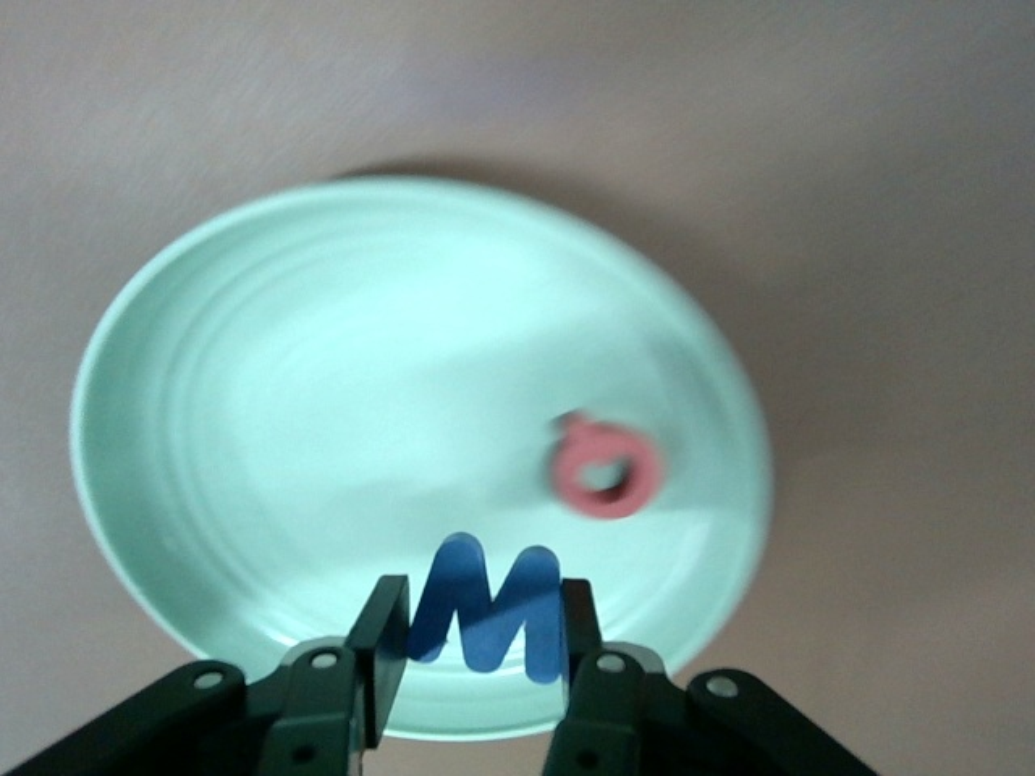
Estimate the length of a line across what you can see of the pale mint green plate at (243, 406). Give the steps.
Actual span ≈ 20.0 cm
Opposite edges: (70, 433), (762, 420)
Span in the image = √((762 - 70)² + (433 - 420)²) = 692 px
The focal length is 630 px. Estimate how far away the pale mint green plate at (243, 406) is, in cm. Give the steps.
Depth = focal length · actual span / span in the image = 630 · 20.0 / 692 = 18.2 cm
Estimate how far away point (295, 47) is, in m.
0.150
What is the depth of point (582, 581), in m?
0.157
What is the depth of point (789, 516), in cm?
21.0
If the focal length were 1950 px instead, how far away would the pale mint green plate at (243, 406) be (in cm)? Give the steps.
Depth = focal length · actual span / span in the image = 1950 · 20.0 / 692 = 56.4 cm
